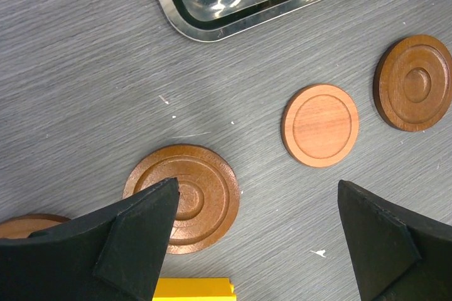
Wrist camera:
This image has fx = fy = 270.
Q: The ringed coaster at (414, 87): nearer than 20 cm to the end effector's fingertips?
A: No
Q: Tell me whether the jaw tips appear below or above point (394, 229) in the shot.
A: Above
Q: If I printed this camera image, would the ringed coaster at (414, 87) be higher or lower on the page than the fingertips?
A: Higher
